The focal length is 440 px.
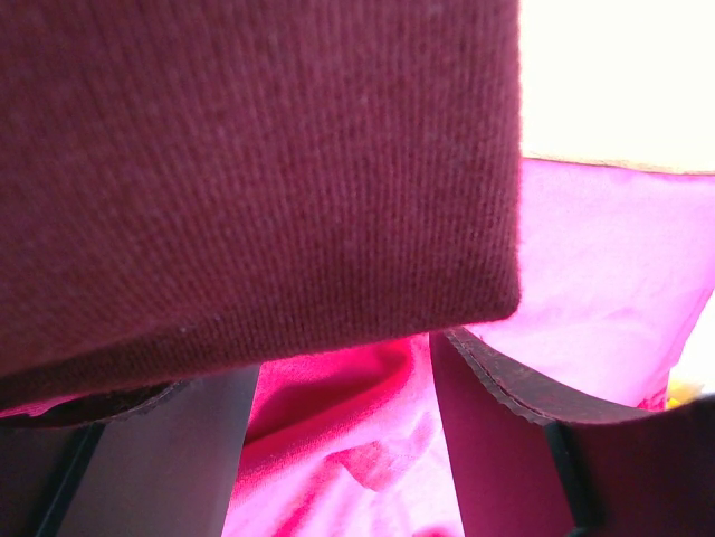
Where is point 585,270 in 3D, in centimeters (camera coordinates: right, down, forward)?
(13.7, -0.3, 26.4)

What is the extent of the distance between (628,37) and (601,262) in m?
0.128

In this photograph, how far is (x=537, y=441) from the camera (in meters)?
0.060

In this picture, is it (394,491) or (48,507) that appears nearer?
(48,507)

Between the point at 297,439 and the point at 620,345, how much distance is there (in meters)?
0.281

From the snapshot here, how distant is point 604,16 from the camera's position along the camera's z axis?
180 millimetres

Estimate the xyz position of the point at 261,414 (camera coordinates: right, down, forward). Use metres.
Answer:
(-0.039, 0.055, 0.173)

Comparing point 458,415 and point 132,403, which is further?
point 458,415

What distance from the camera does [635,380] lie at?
1.271 feet

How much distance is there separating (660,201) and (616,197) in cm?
5.5

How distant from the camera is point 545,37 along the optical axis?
0.168 metres

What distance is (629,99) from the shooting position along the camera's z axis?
217 millimetres

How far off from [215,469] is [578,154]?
0.206m

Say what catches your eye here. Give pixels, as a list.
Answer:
- dark maroon cloth (245, 168)

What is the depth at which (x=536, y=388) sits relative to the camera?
3.26 inches

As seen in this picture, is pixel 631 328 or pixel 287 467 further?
pixel 631 328

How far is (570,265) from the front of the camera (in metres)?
0.253

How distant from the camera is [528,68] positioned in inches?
6.72
